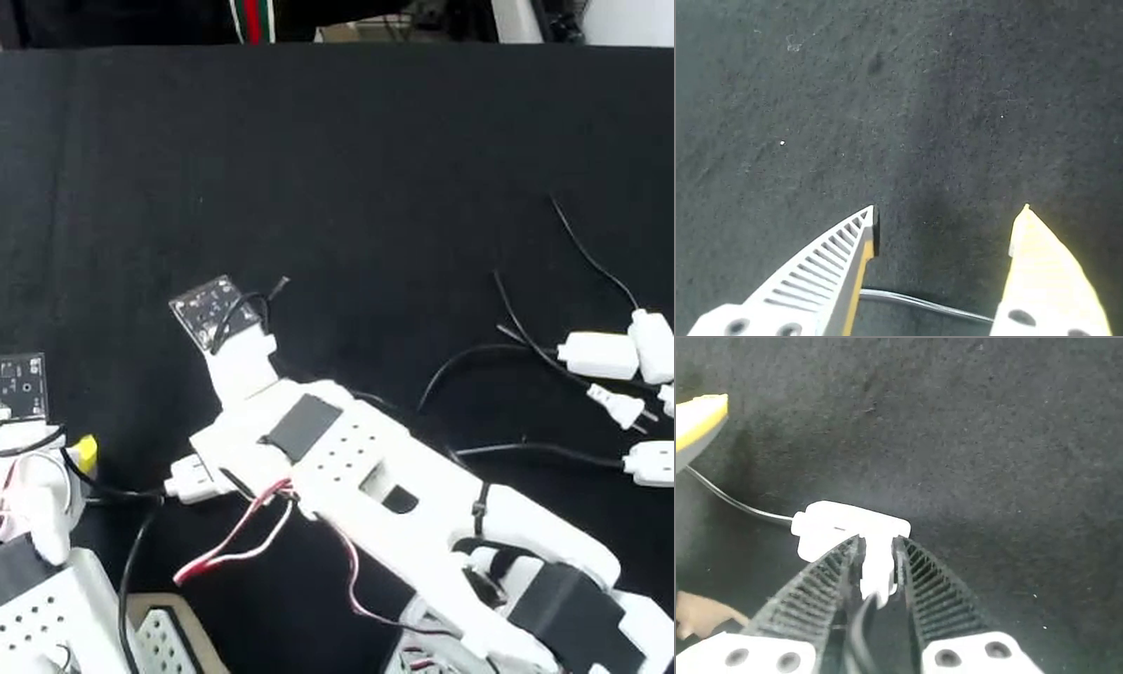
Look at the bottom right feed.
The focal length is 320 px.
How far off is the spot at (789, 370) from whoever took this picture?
15.7 centimeters
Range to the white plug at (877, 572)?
12.2 centimeters
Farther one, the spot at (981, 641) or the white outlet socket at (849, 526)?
The white outlet socket at (849, 526)
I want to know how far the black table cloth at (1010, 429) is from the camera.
14.5 centimeters
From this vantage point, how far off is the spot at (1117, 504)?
14.2 centimeters
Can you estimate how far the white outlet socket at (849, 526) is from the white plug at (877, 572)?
3.3 centimeters
